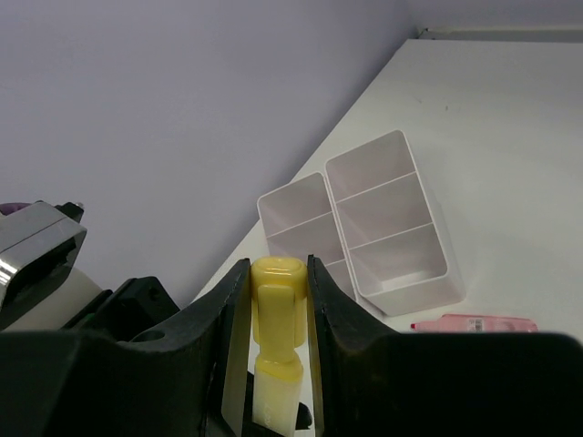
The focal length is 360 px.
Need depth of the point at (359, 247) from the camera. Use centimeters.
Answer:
38.0 centimeters
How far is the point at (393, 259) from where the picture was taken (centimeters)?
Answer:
39.9 centimeters
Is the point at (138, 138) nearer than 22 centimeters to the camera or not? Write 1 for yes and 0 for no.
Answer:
0
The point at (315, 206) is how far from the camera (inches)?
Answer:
17.7 inches
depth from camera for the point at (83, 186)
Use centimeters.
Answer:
49.2 centimeters
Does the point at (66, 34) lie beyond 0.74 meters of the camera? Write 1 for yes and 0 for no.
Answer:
0
